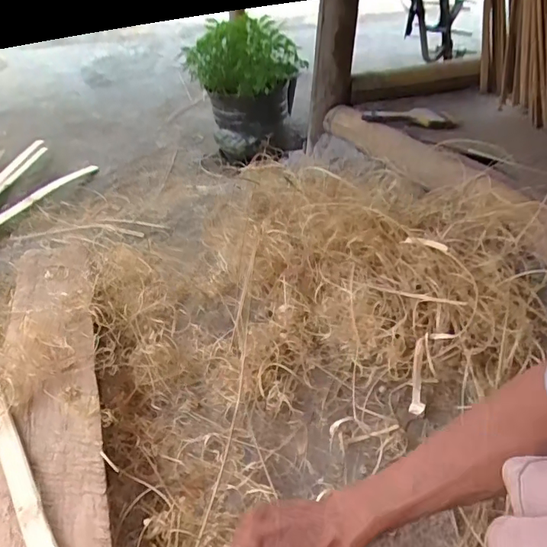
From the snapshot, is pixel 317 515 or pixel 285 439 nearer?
pixel 317 515

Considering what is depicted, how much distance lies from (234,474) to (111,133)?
1.371 metres

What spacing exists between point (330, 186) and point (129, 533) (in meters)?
0.605

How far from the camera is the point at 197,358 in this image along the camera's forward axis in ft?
2.515

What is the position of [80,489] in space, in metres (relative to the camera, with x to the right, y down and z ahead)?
(-0.207, 0.232, 0.534)

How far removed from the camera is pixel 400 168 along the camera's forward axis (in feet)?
3.086

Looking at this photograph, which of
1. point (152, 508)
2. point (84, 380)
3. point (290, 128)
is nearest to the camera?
point (152, 508)

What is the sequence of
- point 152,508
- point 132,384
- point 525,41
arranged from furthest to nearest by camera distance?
point 525,41, point 132,384, point 152,508

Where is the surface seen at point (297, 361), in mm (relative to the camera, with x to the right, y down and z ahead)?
(38, 135, 767)

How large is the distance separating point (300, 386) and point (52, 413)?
0.336 meters

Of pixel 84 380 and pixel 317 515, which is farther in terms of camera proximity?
pixel 84 380

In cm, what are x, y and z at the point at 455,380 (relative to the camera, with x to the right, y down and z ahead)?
(27.0, 15.8, 73.8)

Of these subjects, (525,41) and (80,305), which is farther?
(525,41)

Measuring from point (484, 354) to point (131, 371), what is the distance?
51.2cm

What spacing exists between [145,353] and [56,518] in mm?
260

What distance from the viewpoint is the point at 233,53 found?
4.112 feet

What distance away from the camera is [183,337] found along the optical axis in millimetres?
802

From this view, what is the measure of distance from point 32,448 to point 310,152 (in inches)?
37.30

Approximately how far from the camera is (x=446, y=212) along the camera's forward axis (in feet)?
2.804

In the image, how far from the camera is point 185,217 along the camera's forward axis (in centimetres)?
114.6

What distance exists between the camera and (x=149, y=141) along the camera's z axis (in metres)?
1.623

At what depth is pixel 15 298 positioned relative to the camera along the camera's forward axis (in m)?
0.813

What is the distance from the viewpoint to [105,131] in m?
1.671
